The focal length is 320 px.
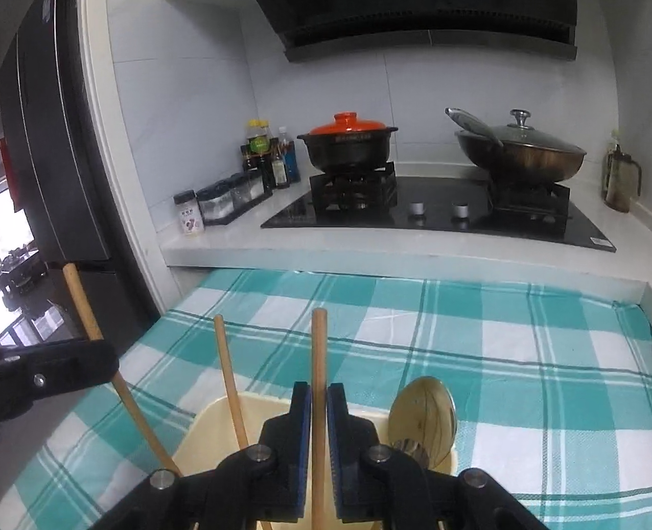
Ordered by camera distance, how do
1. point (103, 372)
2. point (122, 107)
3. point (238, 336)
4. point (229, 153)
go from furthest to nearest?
point (229, 153) > point (122, 107) > point (238, 336) > point (103, 372)

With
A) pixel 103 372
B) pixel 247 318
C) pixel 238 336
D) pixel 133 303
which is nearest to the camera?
pixel 103 372

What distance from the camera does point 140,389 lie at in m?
0.365

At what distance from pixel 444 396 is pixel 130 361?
0.482m

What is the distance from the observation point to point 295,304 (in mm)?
498

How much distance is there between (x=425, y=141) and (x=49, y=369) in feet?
3.380

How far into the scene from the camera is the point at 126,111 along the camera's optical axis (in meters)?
0.559

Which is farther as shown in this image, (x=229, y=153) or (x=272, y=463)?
(x=229, y=153)

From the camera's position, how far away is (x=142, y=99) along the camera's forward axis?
595mm

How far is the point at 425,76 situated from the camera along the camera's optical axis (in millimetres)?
807

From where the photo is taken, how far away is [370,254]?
51.3 cm

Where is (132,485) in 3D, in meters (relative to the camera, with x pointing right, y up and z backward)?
(-0.210, -0.229, -0.227)

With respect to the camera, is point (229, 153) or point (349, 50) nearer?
point (349, 50)

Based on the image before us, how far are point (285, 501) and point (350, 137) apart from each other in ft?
2.291

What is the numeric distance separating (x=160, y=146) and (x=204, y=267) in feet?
1.096

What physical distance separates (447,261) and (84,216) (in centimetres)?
91.4

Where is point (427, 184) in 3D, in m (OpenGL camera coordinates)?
(0.283, 0.232, -0.832)

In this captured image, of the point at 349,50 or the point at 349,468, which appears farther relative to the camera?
the point at 349,50

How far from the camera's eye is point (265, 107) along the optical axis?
1029 millimetres

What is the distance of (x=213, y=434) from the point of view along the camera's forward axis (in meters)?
0.176

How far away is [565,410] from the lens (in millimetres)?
240

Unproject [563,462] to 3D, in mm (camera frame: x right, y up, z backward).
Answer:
(234, -177, -190)

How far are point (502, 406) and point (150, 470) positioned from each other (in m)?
0.388
